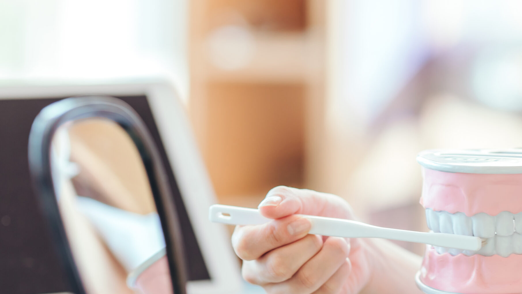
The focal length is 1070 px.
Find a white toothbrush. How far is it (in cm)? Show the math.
Position in the image: (348, 228)
Edge pixels: (208, 213), (483, 243)
Span in the image = √((483 - 208)² + (243 - 213)²) = 277 px
Actual span ≈ 16.4 cm
Depth = focal length · actual span / span in the image = 1070 · 16.4 / 277 = 63.4 cm
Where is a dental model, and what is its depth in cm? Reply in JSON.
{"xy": [505, 224], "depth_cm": 63.1}
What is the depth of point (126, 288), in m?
0.74
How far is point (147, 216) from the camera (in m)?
0.78
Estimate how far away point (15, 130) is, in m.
0.85
